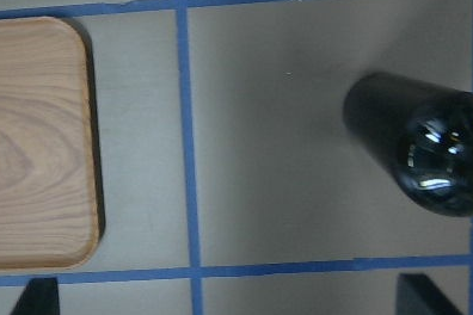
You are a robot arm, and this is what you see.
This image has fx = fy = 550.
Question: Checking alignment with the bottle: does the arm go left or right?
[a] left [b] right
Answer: [b]

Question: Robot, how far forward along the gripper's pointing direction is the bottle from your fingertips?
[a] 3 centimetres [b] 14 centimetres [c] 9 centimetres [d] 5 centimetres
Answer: [b]

